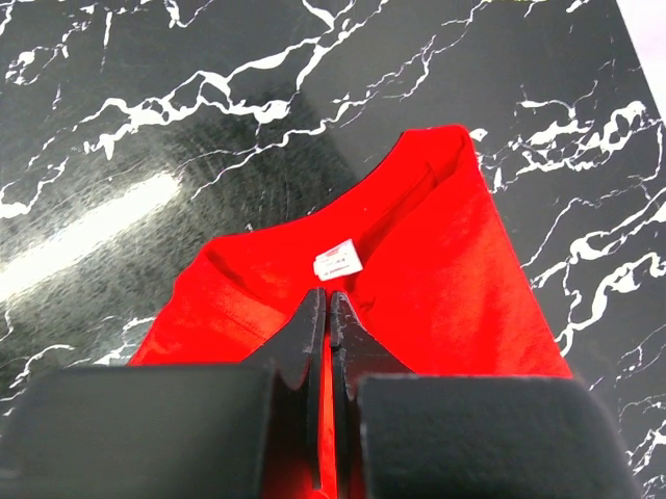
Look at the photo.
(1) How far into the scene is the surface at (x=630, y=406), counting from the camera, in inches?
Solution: around 12.6 inches
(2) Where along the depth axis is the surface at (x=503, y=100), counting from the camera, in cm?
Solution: around 26.8 centimetres
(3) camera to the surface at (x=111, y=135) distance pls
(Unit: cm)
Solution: around 22.7 centimetres
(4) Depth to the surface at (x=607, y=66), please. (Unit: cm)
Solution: around 27.9 centimetres
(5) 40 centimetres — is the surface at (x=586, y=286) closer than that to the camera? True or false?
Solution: true
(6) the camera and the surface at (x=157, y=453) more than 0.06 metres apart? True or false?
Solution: false
